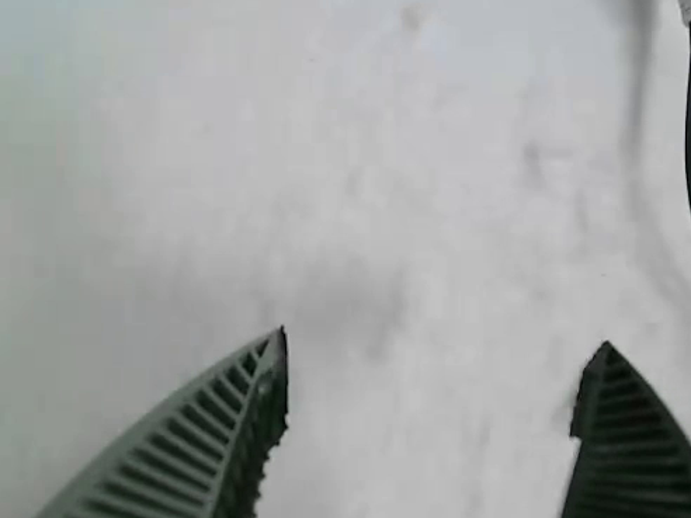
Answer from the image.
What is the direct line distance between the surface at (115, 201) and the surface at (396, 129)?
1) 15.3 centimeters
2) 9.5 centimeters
2
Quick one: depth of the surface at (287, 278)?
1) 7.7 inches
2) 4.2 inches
1
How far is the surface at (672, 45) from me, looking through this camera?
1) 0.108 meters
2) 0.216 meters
2
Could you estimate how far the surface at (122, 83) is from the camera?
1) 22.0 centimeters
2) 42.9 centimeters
1
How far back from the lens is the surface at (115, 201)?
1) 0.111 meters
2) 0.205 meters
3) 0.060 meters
2
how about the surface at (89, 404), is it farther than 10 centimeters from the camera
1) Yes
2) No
1
